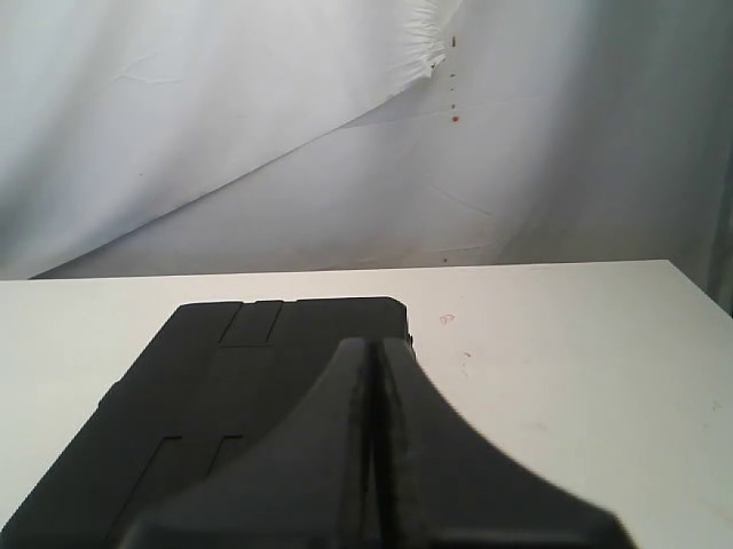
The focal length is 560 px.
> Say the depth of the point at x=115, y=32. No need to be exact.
86 cm
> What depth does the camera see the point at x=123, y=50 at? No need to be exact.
87 cm
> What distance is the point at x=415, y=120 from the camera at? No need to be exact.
90 cm
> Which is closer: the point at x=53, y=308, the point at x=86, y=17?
the point at x=53, y=308
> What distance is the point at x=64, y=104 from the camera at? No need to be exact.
90 cm
